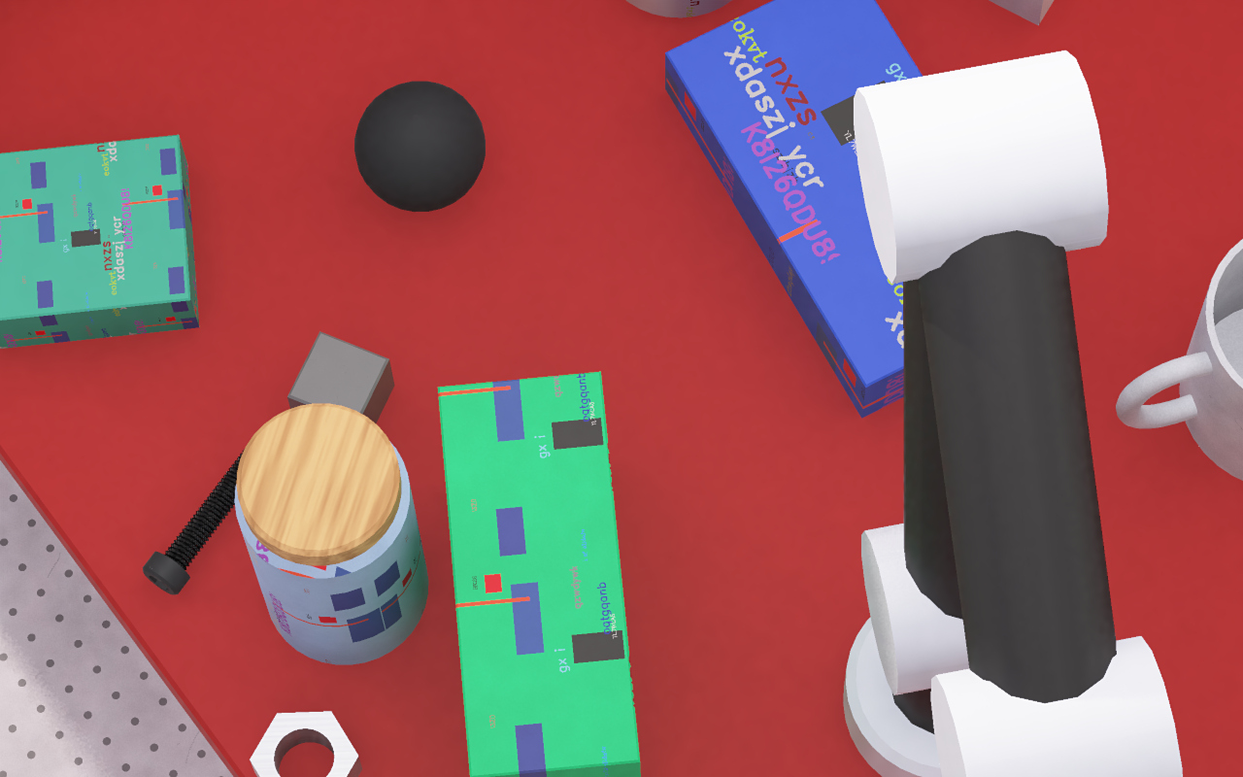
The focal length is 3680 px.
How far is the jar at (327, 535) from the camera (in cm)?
144.2
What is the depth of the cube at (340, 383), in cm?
159.5
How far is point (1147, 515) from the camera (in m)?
1.556
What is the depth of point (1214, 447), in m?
1.552
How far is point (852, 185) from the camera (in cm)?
157.4
